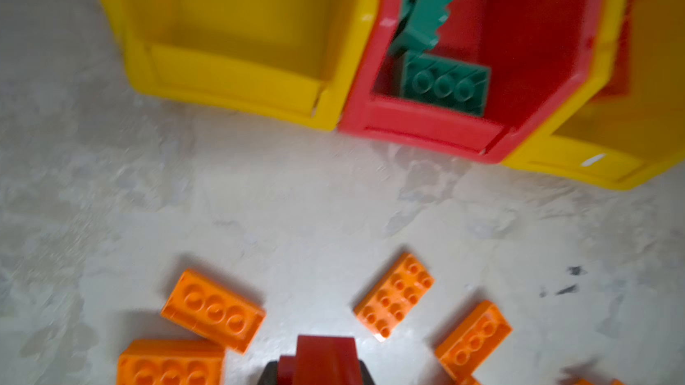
Looking through the camera, the orange brick at (207, 309) is about 191 millimeters away.
The orange brick at (207, 309) lies at a distance from the yellow bin at (253, 44) of about 173 millimeters.
The width across the orange brick at (207, 309) works out to 35 millimeters.
The maximum extent of the orange brick at (207, 309) is roughly 63 millimeters.
